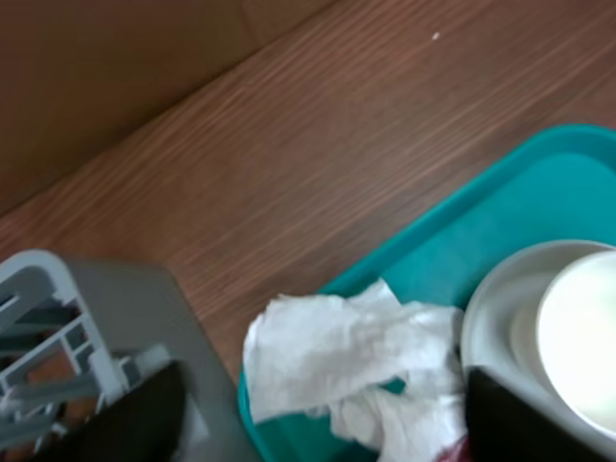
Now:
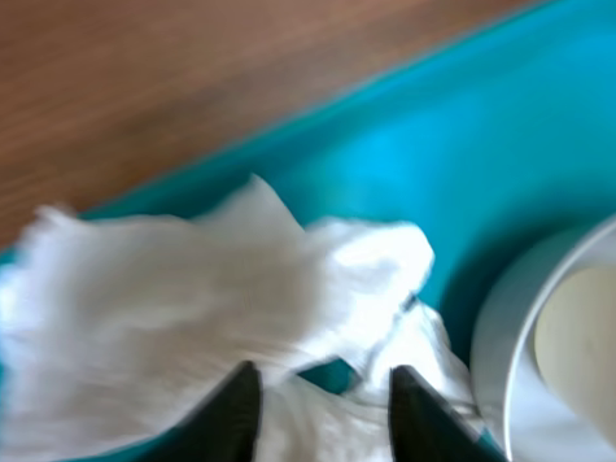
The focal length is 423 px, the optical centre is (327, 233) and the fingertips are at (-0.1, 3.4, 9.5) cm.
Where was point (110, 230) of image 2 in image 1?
[307, 301]
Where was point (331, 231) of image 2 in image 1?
[414, 307]
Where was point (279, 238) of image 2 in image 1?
[387, 309]
